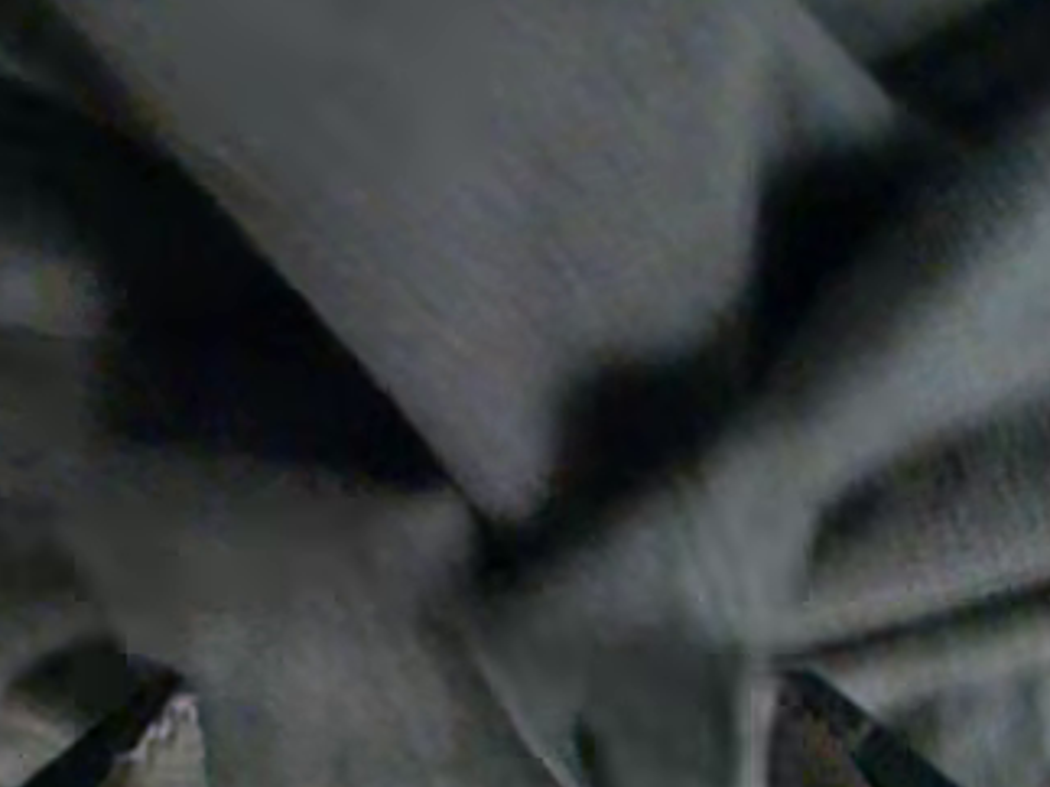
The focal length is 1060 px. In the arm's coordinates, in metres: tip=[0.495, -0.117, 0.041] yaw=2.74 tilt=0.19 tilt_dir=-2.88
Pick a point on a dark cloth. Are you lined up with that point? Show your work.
Dark cloth: pixel (472, 255)
Where the gripper would land: (470, 667)
Gap right in the picture ≈ -0.001 m
Gap up in the picture ≈ 0.042 m
Picture right, in the arm's axes = (cos(yaw), sin(yaw)) = (cos(2.74), sin(2.74)) = (-0.920, 0.391)
Picture up, in the arm's axes = (-sin(yaw), cos(yaw)) = (-0.391, -0.920)
Move = gap right * picture right + gap up * picture up = -0.001 * (-0.920, 0.391) + 0.042 * (-0.391, -0.920) = (-0.016, -0.039) m
Target = tip + move = (0.495, -0.117) + (-0.016, -0.039) = (0.479, -0.156) m
Length of the move = sqrt((-0.016)^2 + (-0.039)^2) = 0.042 m
Lined up (within 0.02 m)? 0.042 >= 0.02, so no
